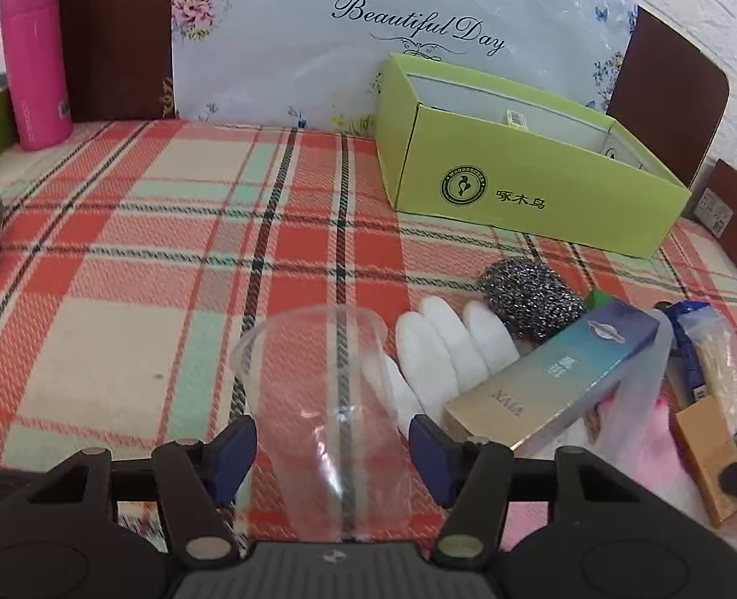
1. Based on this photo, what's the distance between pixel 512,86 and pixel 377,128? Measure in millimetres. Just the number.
154
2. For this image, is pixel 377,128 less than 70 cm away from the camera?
yes
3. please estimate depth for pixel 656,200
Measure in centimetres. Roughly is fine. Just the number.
32
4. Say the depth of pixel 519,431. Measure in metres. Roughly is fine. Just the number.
0.17
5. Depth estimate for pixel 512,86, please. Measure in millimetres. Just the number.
394
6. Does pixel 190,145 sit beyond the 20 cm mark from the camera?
yes
